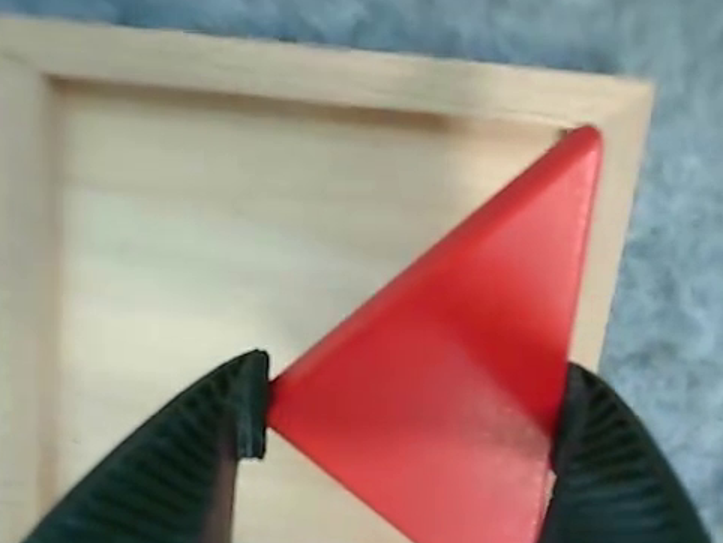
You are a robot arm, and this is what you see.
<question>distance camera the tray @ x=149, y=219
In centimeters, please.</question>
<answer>around 13.7 cm</answer>
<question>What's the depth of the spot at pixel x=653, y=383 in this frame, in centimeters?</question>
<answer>around 14.4 cm</answer>
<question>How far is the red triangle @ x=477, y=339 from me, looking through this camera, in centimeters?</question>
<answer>around 11.2 cm</answer>
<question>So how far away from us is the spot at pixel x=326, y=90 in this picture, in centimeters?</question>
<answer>around 12.3 cm</answer>
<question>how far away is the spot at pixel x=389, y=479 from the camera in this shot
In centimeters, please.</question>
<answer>around 12.0 cm</answer>
